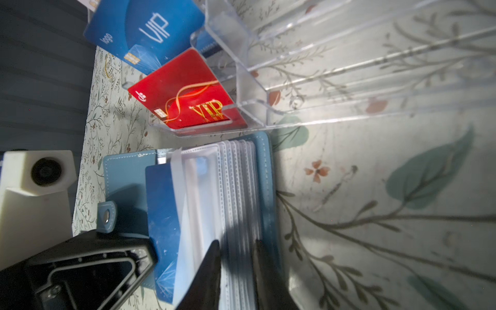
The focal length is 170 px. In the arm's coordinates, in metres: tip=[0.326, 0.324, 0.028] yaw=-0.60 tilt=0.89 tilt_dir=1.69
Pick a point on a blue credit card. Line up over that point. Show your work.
Blue credit card: at (164, 230)
Where the gripper would land: (237, 250)
Offset right in the image ≈ -0.049 m
Offset up in the image ≈ 0.005 m
Image right, in the arm's axes = (cos(yaw), sin(yaw)) = (cos(-0.60), sin(-0.60)) = (0.825, -0.565)
Image up, in the arm's axes = (-sin(yaw), cos(yaw)) = (0.565, 0.825)
Move = offset right · image right + offset up · image up = -0.049 · (0.825, -0.565) + 0.005 · (0.565, 0.825) = (-0.038, 0.032) m
New position = tip + move = (0.326, 0.324) + (-0.038, 0.032) = (0.288, 0.356) m
Distance to move = √((-0.038)² + 0.032²) = 0.050 m
Lined up to begin with (within 0.02 m)? 0.050 ≥ 0.02, so no
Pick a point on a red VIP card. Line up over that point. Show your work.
Red VIP card: at (181, 92)
Where the gripper would land: (237, 250)
Offset right in the image ≈ -0.030 m
Offset up in the image ≈ 0.088 m
Image right, in the arm's axes = (cos(yaw), sin(yaw)) = (cos(-0.60), sin(-0.60)) = (0.825, -0.565)
Image up, in the arm's axes = (-sin(yaw), cos(yaw)) = (0.565, 0.825)
Move = offset right · image right + offset up · image up = -0.030 · (0.825, -0.565) + 0.088 · (0.565, 0.825) = (0.025, 0.090) m
New position = tip + move = (0.326, 0.324) + (0.025, 0.090) = (0.351, 0.414) m
Distance to move = √(0.025² + 0.090²) = 0.093 m
Lined up to begin with (within 0.02 m)? 0.093 ≥ 0.02, so no
